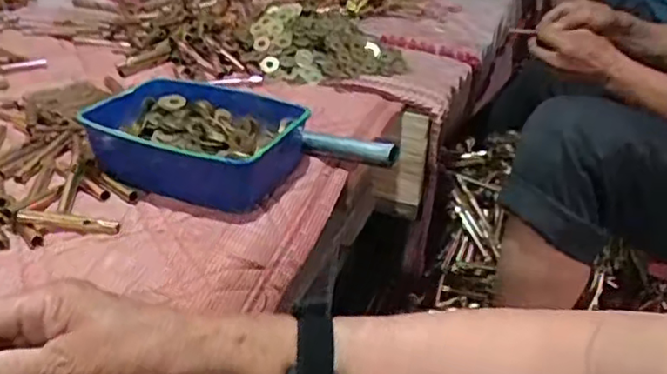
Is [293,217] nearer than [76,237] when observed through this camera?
No

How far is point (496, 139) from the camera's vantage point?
1181mm

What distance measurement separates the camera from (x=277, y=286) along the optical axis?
0.559 m

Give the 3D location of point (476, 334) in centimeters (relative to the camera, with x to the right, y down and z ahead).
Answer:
(8.5, 8.7, 37.2)

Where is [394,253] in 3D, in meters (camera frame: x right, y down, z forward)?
(0.100, 0.108, 1.021)

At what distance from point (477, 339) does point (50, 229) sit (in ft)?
1.257

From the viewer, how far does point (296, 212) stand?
61.2 cm

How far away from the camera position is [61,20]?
1075mm

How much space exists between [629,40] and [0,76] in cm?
101.5

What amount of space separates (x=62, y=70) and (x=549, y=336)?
0.791 meters

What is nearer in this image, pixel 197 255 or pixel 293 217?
pixel 197 255

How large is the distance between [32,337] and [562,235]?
616 mm

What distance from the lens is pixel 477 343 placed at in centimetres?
36.7

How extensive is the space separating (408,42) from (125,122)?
59.7cm

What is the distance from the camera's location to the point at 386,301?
1.117m

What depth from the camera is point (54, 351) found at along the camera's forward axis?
0.340 m

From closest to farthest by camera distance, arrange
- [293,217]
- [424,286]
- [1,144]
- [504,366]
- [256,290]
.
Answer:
[504,366]
[256,290]
[293,217]
[1,144]
[424,286]

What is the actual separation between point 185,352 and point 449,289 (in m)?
0.786

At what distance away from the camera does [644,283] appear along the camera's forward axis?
990 mm

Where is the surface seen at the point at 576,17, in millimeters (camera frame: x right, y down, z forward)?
(414, -289, 1072)

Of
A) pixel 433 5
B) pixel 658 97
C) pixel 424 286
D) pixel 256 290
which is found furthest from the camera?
pixel 433 5

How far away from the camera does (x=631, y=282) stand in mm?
998
